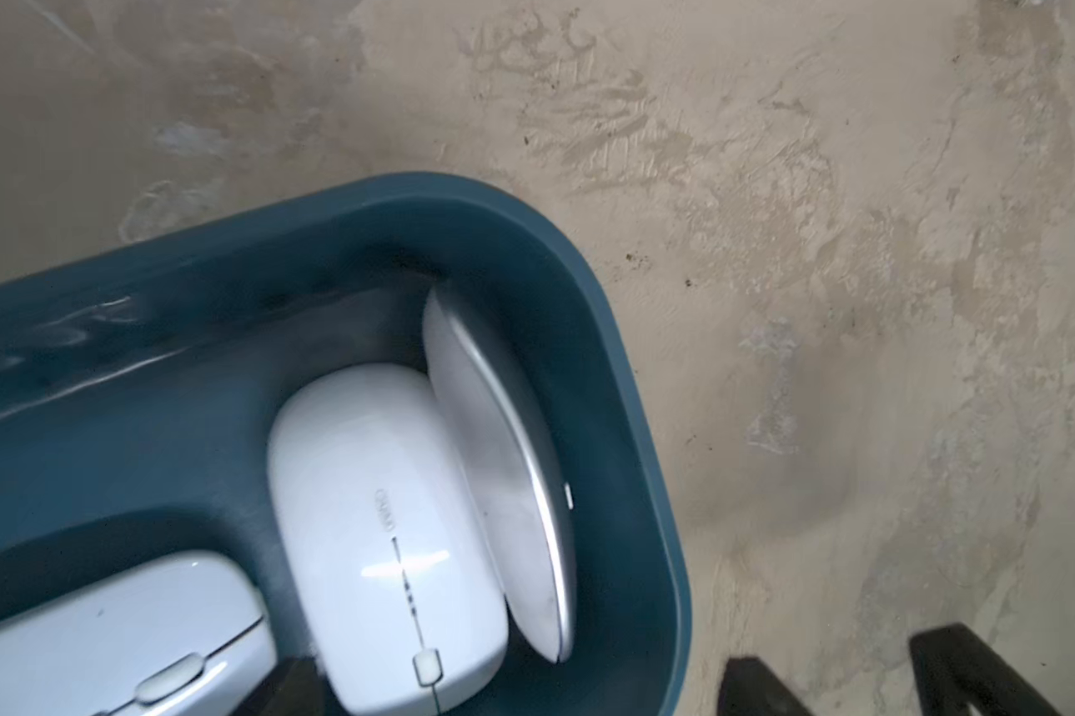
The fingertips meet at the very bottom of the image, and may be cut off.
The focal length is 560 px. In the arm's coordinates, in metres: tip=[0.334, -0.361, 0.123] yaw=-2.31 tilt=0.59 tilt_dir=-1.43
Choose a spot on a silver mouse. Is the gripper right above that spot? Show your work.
Silver mouse: at (504, 478)
Spot straight below the gripper: (434, 553)
Gap right in the image ≈ 0.015 m
Gap up in the image ≈ 0.021 m
Image right, in the arm's axes = (cos(yaw), sin(yaw)) = (cos(-2.31), sin(-2.31)) = (-0.674, -0.739)
Image up, in the arm's axes = (-sin(yaw), cos(yaw)) = (0.739, -0.674)
Move = gap right × image right + gap up × image up = 0.015 × (-0.674, -0.739) + 0.021 × (0.739, -0.674) = (0.005, -0.025) m
Goal = tip + move = (0.334, -0.361) + (0.005, -0.025) = (0.339, -0.386) m
Length of the move = √(0.005² + (-0.025)²) = 0.025 m
Lined up (within 0.02 m)? 0.025 ≥ 0.02, so no
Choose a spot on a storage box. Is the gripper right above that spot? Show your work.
Storage box: at (99, 399)
Spot straight below the gripper: (434, 553)
Gap right in the image ≈ -0.083 m
Gap up in the image ≈ 0.041 m
Image right, in the arm's axes = (cos(yaw), sin(yaw)) = (cos(-2.31), sin(-2.31)) = (-0.674, -0.739)
Image up, in the arm's axes = (-sin(yaw), cos(yaw)) = (0.739, -0.674)
Move = gap right × image right + gap up × image up = -0.083 × (-0.674, -0.739) + 0.041 × (0.739, -0.674) = (0.086, 0.034) m
Goal = tip + move = (0.334, -0.361) + (0.086, 0.034) = (0.420, -0.327) m
Length of the move = √(0.086² + 0.034²) = 0.092 m
Lined up (within 0.02 m)? 0.092 ≥ 0.02, so no
